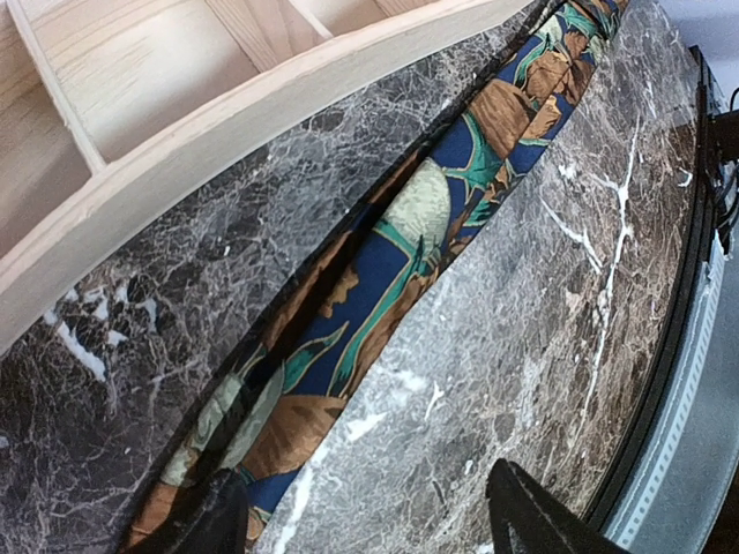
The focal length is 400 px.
Question: Farther one, the spot at pixel (446, 245) or the spot at pixel (497, 474)?
Answer: the spot at pixel (446, 245)

Question: Quick one: depth of the spot at pixel (88, 117)?
Answer: 11.6 cm

Question: Is it the case that the spot at pixel (361, 92) lies farther from the camera than the spot at pixel (641, 30)? Yes or no?
Answer: no

Question: How far into the scene is the spot at pixel (355, 28), counting from the camera?
Answer: 16.0 cm

Question: How far into the scene is the spot at pixel (370, 143), counting from the camera?
Answer: 16.4 cm

Question: What is the direct line distance between the spot at pixel (361, 92) and the spot at pixel (370, 143)?
Answer: 2.5 cm

Question: Estimate the true distance between the spot at pixel (355, 28) and the spot at pixel (641, 30).
Answer: 37.3 cm

